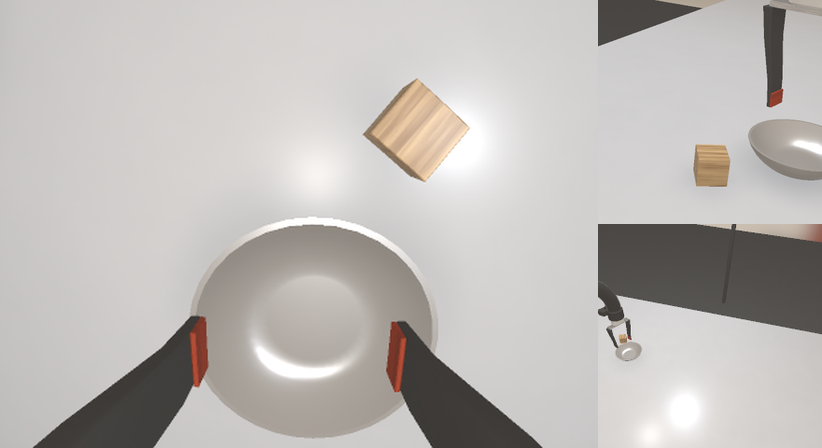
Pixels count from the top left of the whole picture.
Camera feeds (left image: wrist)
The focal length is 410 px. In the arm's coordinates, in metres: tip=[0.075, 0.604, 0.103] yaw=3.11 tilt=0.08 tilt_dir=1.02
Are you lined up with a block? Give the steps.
Block: pixel (417, 130)
Going straight down, the gripper lands at: (305, 283)
Offset right in the image: about 0.048 m
Offset up in the image: about 0.080 m
Image right, in the arm's axes = (cos(yaw), sin(yaw)) = (cos(3.11), sin(3.11)) = (-1.000, 0.032)
Image up, in the arm's axes = (-sin(yaw), cos(yaw)) = (-0.032, -1.000)
Move = offset right * image right + offset up * image up = 0.048 * (-1.000, 0.032) + 0.080 * (-0.032, -1.000) = (-0.051, -0.078) m
New position = tip + move = (0.075, 0.604) + (-0.051, -0.078) = (0.024, 0.526) m
Distance to move = sqrt((-0.051)^2 + (-0.078)^2) = 0.093 m
Lined up (within 0.02 m)? 0.093 >= 0.02, so no
